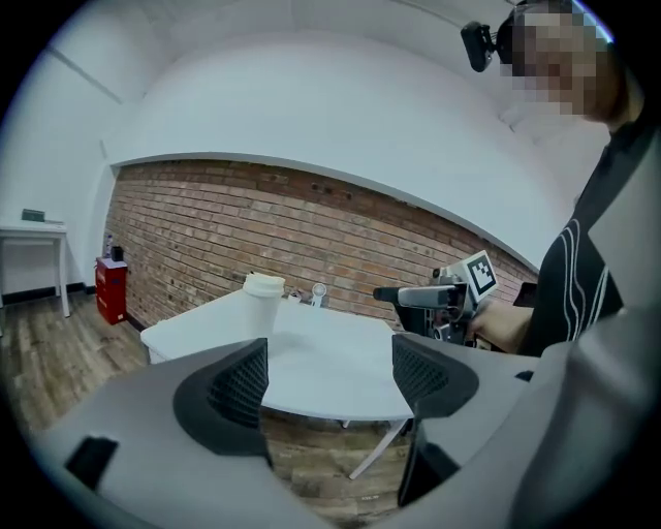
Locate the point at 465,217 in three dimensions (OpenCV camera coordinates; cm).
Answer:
(74.9, -25.6, 69.4)

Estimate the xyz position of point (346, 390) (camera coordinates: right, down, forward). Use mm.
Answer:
(35, 281, 289)

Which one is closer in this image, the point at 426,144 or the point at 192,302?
the point at 426,144

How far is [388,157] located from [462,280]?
734mm

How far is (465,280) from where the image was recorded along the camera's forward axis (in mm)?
187

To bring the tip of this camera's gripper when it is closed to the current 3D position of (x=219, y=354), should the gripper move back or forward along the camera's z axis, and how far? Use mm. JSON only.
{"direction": "back", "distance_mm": 57}

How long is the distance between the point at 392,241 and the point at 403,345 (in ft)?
2.713

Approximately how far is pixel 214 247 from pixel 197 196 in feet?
1.214

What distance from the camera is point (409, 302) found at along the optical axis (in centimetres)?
17.9

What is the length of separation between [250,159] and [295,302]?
0.796 meters

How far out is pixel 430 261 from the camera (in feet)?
2.756

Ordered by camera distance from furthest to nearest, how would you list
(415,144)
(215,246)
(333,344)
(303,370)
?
(215,246) → (415,144) → (333,344) → (303,370)

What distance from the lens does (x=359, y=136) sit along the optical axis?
25.76 inches

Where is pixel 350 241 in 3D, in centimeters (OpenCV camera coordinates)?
(10.5, -11.8, 81.8)

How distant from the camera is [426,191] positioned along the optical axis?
26.77 inches

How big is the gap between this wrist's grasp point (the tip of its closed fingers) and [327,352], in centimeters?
38.0

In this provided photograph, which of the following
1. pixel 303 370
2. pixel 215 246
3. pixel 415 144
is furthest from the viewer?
pixel 215 246

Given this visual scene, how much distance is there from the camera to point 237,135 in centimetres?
62.4

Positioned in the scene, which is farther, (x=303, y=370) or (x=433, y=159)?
(x=433, y=159)

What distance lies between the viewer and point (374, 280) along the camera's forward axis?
0.830 meters

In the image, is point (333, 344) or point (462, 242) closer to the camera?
point (333, 344)

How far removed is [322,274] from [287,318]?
31.0cm

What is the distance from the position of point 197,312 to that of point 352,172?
0.841m

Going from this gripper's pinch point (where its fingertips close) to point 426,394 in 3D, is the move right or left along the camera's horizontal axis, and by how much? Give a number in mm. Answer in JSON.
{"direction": "right", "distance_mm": 36}

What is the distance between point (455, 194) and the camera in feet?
2.250

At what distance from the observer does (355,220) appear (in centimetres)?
81.4

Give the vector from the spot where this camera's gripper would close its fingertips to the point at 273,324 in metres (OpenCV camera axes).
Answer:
(-0.146, 0.094, 0.237)
